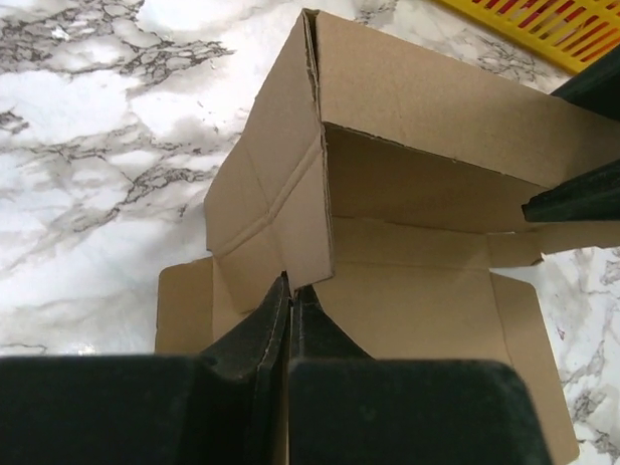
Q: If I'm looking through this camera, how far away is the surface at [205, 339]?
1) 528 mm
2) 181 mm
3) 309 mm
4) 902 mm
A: 2
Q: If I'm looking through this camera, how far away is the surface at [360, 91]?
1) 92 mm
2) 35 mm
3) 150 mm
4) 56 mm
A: 1
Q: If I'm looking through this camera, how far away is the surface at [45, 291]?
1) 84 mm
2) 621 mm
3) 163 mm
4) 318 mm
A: 3
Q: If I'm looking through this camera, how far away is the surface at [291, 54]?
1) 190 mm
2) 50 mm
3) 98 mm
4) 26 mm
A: 3
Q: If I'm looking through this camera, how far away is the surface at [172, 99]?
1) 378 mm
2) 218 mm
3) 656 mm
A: 2
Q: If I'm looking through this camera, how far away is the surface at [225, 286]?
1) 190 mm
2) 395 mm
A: 1
